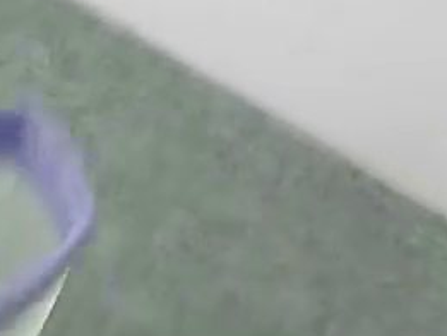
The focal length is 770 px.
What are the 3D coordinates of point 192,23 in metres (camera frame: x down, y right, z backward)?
(-0.079, -0.016, -0.441)

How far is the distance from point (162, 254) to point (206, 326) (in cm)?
4.3

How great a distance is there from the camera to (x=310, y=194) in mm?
425

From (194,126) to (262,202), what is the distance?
59mm

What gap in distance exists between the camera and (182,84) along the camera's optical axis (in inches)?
17.74

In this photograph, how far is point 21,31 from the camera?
444 mm

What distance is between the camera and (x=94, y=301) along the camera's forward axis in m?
0.357

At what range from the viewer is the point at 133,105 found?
0.432m

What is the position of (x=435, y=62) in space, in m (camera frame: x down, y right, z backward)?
(-0.052, 0.105, -0.381)

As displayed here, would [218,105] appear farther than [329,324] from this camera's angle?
Yes

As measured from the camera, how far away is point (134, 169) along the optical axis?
0.407 meters

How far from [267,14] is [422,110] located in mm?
95

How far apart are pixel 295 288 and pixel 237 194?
6.2 centimetres

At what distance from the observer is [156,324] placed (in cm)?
35.7

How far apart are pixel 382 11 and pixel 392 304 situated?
0.486ft

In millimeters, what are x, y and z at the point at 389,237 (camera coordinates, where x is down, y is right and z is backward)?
(38, 92, -421)

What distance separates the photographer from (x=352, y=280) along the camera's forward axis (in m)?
0.398

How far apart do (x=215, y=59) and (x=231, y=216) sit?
3.88 inches

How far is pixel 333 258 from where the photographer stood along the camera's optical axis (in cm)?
40.3

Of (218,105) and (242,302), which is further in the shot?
(218,105)
